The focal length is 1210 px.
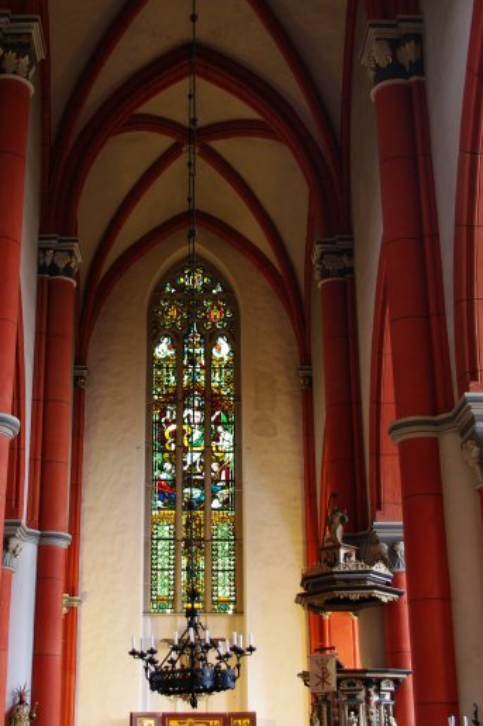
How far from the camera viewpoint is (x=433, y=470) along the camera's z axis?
1173 cm

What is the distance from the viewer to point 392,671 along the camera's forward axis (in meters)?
14.1

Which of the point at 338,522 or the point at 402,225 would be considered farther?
the point at 338,522

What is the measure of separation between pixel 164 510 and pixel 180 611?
6.82ft

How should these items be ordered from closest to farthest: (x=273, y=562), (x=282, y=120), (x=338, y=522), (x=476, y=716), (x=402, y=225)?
(x=476, y=716), (x=402, y=225), (x=338, y=522), (x=282, y=120), (x=273, y=562)

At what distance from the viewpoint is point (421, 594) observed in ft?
37.3

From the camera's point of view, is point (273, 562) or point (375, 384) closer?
point (375, 384)

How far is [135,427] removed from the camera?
24392mm

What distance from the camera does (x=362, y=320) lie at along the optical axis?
1764 cm

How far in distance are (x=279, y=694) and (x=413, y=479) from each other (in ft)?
38.2

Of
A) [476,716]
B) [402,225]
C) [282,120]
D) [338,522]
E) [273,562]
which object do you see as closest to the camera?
[476,716]

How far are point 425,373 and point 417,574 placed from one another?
201 cm

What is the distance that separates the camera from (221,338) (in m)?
25.4

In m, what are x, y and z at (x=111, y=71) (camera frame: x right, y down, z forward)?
(-2.09, -4.71, 19.37)

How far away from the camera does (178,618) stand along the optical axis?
23.0 m

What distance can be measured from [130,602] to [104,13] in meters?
11.0

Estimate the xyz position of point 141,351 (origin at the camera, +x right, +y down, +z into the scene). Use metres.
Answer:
(-2.08, -0.25, 25.05)

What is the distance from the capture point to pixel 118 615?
2286cm

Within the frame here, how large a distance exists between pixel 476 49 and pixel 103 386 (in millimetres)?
14769

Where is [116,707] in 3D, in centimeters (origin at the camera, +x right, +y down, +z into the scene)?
(-230, 632, 2208)

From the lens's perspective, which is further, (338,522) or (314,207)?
(314,207)

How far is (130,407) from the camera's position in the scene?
2451 centimetres

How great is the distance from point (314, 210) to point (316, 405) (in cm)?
439
